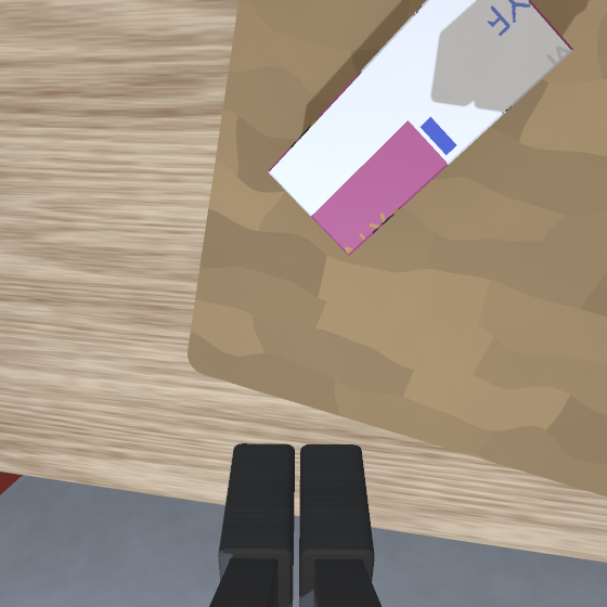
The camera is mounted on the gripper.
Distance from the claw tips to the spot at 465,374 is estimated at 20.8 centimetres.
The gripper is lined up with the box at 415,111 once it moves 4.2 centimetres right and 3.6 centimetres up.
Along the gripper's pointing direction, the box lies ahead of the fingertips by 14.0 centimetres.
